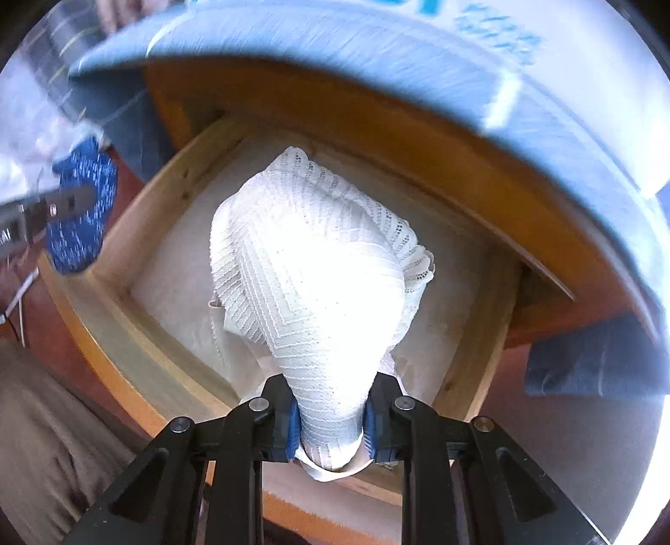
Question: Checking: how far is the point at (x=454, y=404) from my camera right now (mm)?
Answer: Approx. 182mm.

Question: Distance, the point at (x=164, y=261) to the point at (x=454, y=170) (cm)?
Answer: Approx. 29.6cm.

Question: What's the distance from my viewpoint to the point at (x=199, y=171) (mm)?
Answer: Approx. 270mm.

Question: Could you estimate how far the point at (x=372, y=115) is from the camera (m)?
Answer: Approx. 0.121m.

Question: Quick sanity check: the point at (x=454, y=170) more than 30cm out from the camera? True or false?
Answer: False.

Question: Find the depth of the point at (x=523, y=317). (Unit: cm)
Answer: Approx. 18.8cm.

